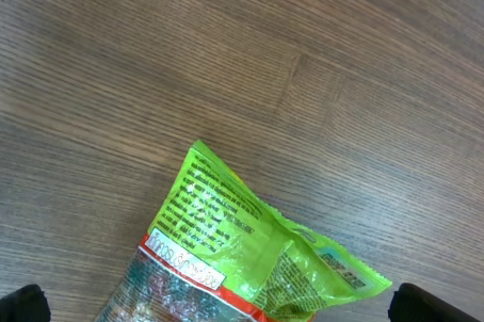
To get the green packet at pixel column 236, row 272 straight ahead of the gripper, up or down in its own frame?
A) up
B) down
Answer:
B
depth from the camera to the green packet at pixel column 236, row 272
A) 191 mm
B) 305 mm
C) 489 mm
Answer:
A
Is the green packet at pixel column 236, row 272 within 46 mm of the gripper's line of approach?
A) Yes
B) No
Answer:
B
